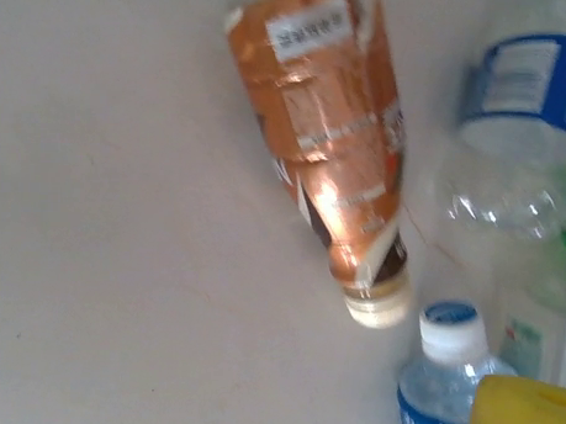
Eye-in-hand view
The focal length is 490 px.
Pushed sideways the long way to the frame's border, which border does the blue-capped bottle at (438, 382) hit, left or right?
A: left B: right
A: left

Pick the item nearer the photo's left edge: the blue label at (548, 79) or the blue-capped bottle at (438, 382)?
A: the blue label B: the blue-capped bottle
B: the blue-capped bottle

